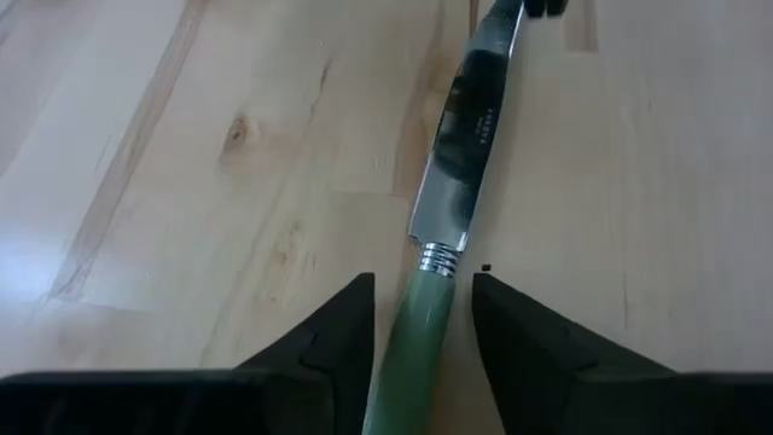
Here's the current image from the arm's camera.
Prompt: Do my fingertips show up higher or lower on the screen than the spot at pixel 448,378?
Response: higher

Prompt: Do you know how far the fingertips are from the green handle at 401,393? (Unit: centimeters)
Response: 2.8 cm

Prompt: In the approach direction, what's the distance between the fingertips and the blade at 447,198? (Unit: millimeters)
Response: 15 mm

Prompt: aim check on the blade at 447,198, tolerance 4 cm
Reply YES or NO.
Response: YES

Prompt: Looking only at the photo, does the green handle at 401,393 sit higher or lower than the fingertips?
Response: lower

